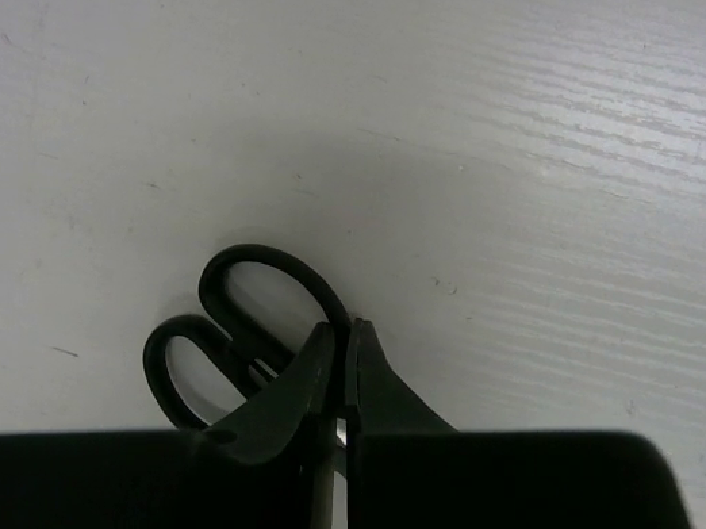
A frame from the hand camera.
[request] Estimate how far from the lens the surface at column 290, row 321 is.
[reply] 0.157 m
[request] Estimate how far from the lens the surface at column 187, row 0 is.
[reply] 0.150 m
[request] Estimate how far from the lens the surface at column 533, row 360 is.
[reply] 0.145 m
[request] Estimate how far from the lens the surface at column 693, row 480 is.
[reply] 0.140 m
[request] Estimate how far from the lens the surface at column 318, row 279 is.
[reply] 0.151 m
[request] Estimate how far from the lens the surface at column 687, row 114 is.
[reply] 0.128 m
